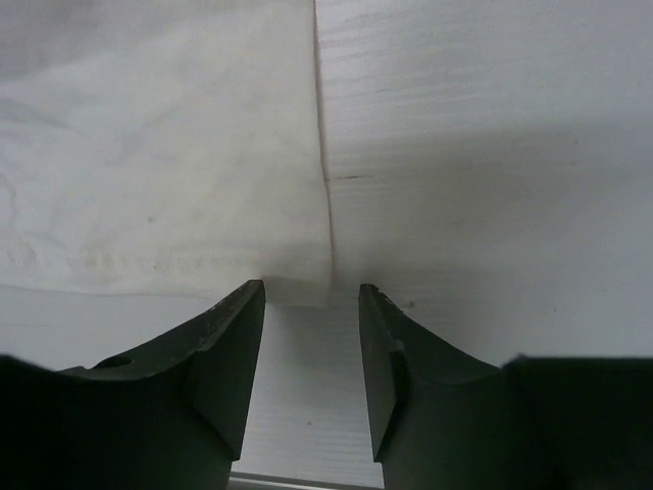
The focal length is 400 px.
Input: camera to the spot at (x=583, y=204) distance pls
Roughly is fine.
Output: Around 12 centimetres
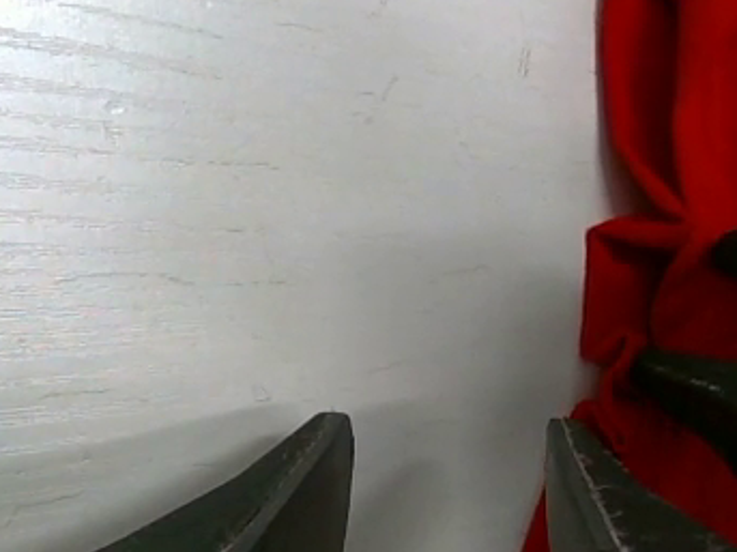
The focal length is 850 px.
Input: camera to the spot at (x=652, y=278) distance pls
Roughly is fine.
Output: Around 21 centimetres
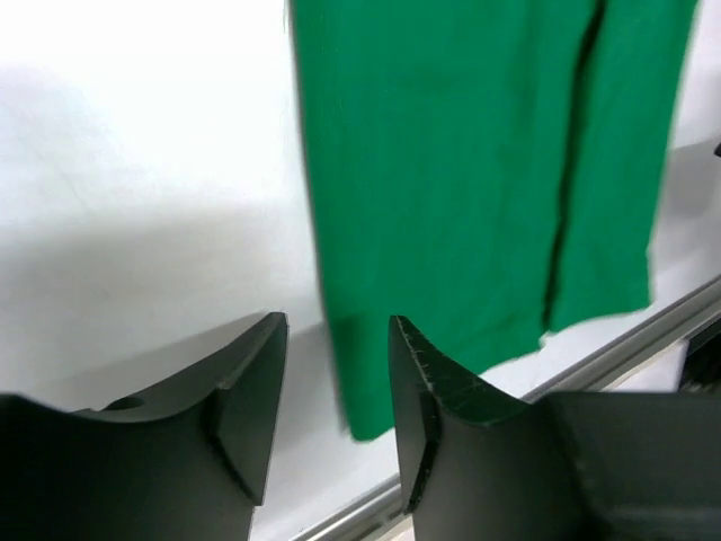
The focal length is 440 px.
Input: camera to the spot at (x=222, y=150) distance pls
Roughly is fine.
Output: Around 13 centimetres
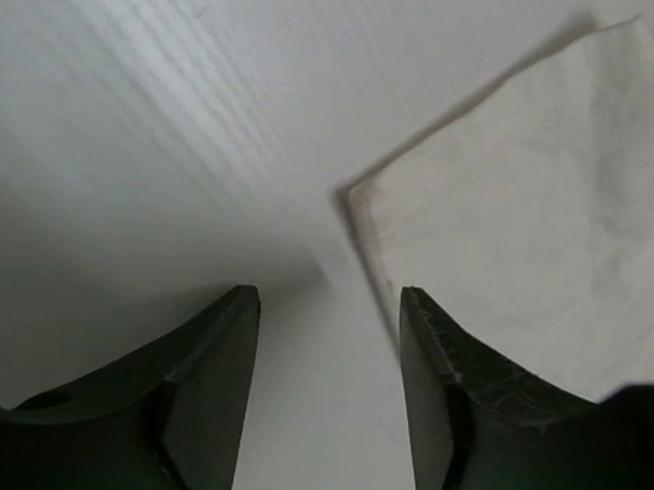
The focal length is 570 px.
Input: camera to the spot at (x=144, y=224) distance pls
Roughly is fine.
Output: Around 13 centimetres
